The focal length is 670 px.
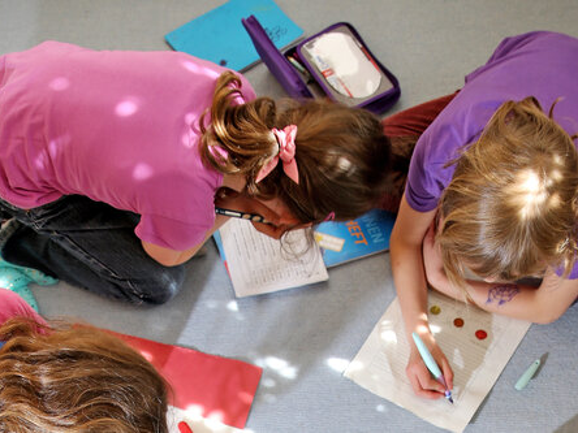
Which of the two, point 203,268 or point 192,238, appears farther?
point 203,268

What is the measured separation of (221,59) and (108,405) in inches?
43.1

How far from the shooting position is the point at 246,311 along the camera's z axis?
4.26 ft

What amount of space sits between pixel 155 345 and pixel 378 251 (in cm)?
47

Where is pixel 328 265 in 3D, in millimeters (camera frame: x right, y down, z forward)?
(78, 98, 1322)

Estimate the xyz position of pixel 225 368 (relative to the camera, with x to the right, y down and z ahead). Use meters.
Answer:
(-0.12, 0.28, 1.22)

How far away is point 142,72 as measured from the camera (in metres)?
0.99

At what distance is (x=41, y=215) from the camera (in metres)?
1.17

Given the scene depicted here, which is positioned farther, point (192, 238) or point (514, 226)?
point (192, 238)

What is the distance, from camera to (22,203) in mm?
1109

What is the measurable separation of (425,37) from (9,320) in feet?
3.91

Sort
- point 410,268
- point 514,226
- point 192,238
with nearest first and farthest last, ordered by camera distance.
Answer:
point 514,226, point 192,238, point 410,268

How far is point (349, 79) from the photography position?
1.50 metres

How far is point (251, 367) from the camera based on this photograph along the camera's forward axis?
1223 mm

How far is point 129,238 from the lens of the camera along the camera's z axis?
1.25 meters

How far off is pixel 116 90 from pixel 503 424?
2.73 feet

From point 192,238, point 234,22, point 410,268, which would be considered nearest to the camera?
point 192,238

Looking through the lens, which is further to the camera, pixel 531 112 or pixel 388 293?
pixel 388 293

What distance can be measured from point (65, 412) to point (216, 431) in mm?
519

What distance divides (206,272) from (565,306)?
2.20ft

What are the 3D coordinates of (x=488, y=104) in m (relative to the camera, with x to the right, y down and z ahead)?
(0.29, -0.16, 0.98)

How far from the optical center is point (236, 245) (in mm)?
1348

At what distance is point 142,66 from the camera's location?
1.00 metres
